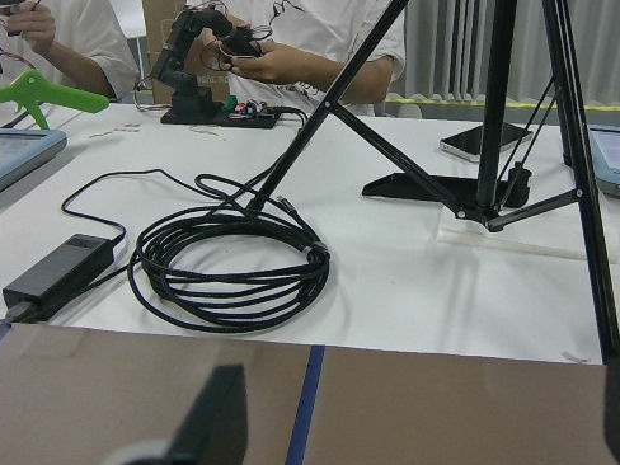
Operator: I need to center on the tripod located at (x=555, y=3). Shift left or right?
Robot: Right
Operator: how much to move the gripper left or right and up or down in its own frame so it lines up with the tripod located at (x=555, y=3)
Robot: 136mm to the right, 154mm up
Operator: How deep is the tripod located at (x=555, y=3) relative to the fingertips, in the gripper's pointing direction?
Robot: About 357mm
